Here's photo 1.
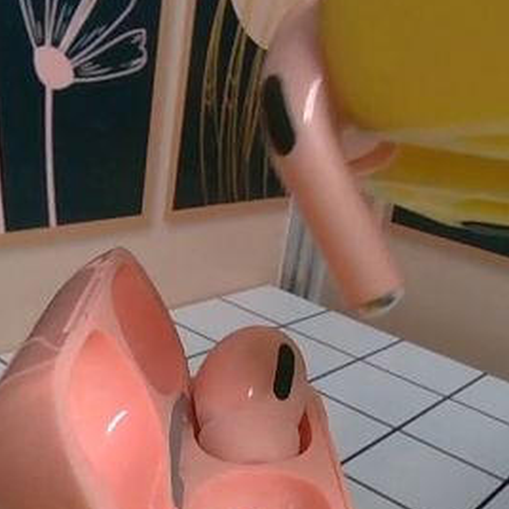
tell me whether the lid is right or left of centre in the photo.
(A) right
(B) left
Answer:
(B)
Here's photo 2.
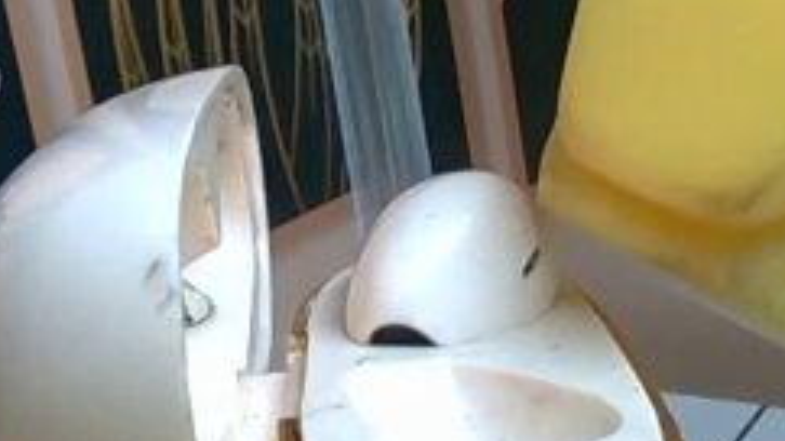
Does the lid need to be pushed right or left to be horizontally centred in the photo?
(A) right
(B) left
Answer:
(A)
